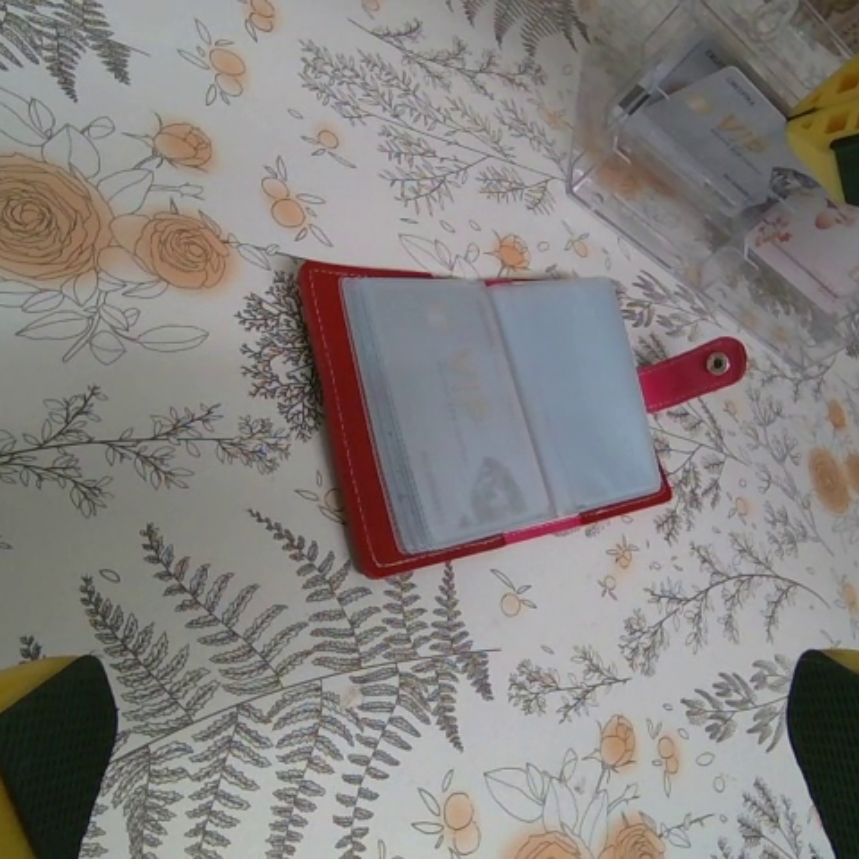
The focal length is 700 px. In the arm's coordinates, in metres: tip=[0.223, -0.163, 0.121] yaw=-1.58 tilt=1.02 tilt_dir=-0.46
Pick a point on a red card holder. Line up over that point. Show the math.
Red card holder: pixel (713, 365)
Where the gripper would land: (201, 714)
Error right in the image ≈ 0.198 m
Error up in the image ≈ 0.144 m
Image right, in the arm's axes = (cos(yaw), sin(yaw)) = (cos(-1.58), sin(-1.58)) = (-0.009, -1.000)
Image up, in the arm's axes = (-sin(yaw), cos(yaw)) = (1.000, -0.009)
Move = error right × image right + error up × image up = 0.198 × (-0.009, -1.000) + 0.144 × (1.000, -0.009) = (0.142, -0.199) m
Target = tip + move = (0.223, -0.163) + (0.142, -0.199) = (0.365, -0.362) m
Length of the move = √(0.142² + (-0.199)²) = 0.244 m
Lined up before the move (within 0.02 m)? 0.244 ≥ 0.02, so no
